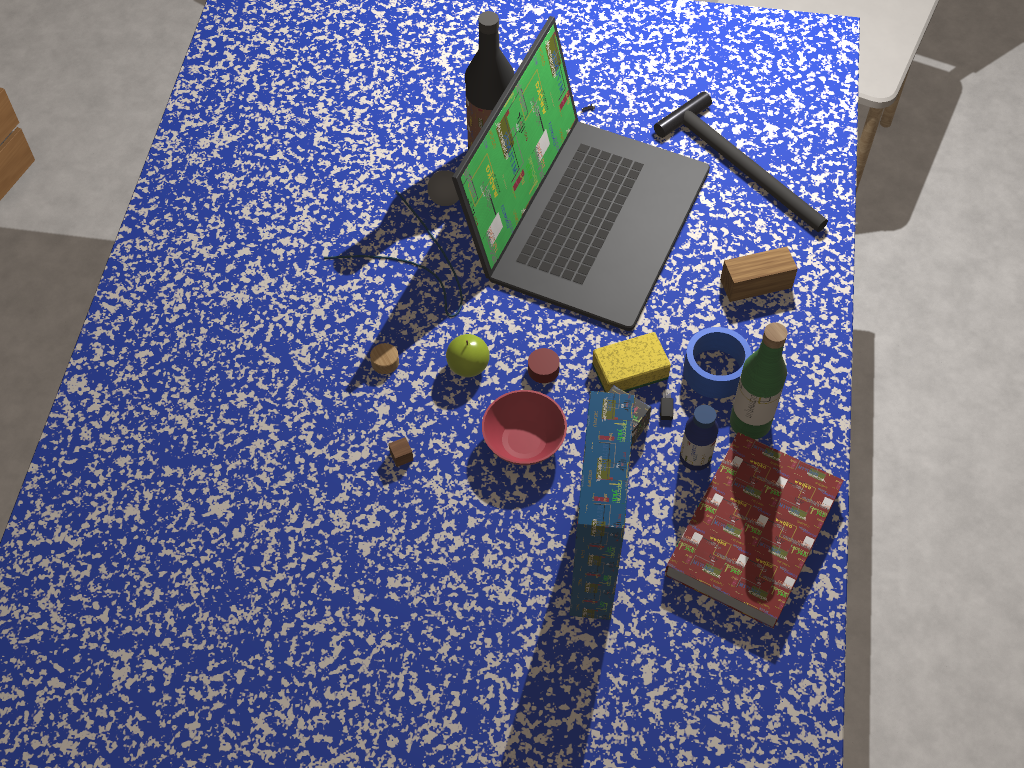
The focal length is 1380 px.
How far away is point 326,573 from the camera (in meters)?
1.873

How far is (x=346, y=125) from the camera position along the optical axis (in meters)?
2.304

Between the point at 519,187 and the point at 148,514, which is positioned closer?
the point at 148,514

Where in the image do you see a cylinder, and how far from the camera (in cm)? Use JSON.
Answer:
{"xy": [543, 365], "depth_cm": 202.2}

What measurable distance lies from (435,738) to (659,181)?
0.968m

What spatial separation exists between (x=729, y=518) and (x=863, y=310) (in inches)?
54.98

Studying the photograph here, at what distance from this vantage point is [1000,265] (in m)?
3.199

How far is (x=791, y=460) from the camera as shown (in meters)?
1.925

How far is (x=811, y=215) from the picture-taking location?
7.115 feet

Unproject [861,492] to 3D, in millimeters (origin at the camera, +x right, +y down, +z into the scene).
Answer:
(732, 227, 2887)

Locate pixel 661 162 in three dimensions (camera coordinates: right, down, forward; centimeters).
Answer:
(24.3, -36.0, 224.3)

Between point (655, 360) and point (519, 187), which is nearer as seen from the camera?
point (655, 360)

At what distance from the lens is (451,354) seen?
6.571 feet

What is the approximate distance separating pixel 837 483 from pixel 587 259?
1.717ft

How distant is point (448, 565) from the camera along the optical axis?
187.9 centimetres

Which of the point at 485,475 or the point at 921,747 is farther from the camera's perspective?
the point at 921,747

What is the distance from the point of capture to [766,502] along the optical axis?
1.890 m

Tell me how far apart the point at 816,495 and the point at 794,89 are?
0.795 m
